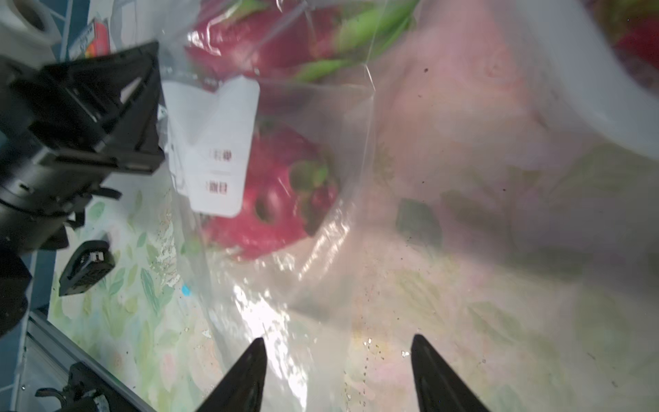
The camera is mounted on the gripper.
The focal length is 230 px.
pixel (x=435, y=364) z distance from camera (inches): 3.0
pixel (x=383, y=212) z distance from camera (inches): 7.8
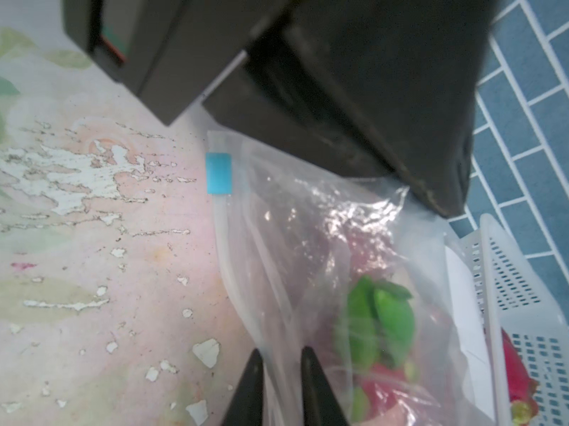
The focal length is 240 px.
pixel (x=158, y=333) z distance from camera (inches): 6.5
pixel (x=319, y=383) z distance from camera (inches): 2.9
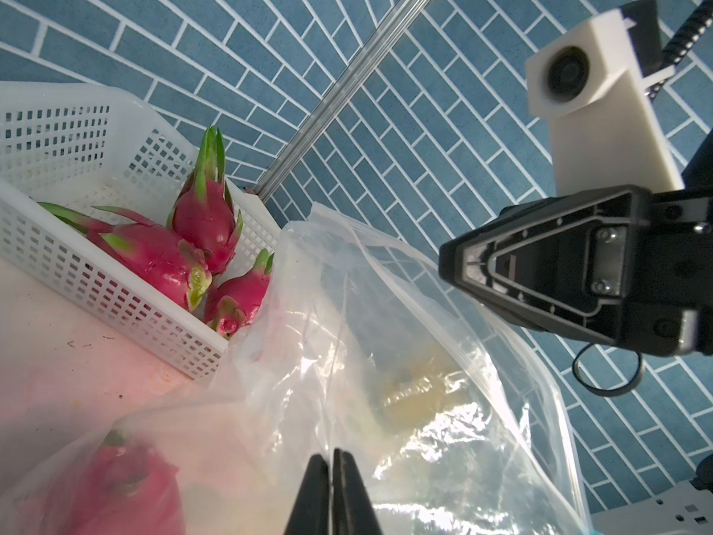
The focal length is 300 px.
pixel (x=676, y=405) z distance from camera (inches): 21.5
pixel (x=590, y=220) z distance from camera (inches): 5.5
